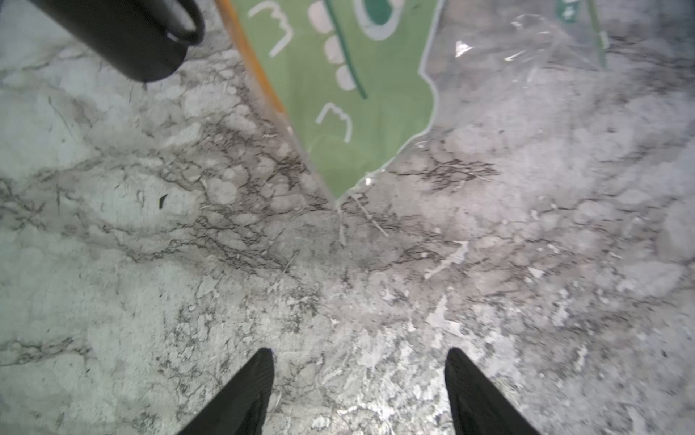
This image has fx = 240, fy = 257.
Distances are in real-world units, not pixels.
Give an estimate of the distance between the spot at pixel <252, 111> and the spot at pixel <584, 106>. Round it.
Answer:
About 12 in
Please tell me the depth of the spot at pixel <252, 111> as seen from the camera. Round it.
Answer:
About 9 in
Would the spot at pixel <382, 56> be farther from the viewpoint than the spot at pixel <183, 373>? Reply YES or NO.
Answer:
NO
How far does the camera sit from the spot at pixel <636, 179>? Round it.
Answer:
About 8 in
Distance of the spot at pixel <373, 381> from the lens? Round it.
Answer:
About 8 in
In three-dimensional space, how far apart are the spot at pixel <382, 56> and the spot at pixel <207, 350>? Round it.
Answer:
About 10 in
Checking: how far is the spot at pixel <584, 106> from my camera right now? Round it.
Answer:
About 9 in
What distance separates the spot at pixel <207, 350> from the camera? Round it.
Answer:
About 8 in
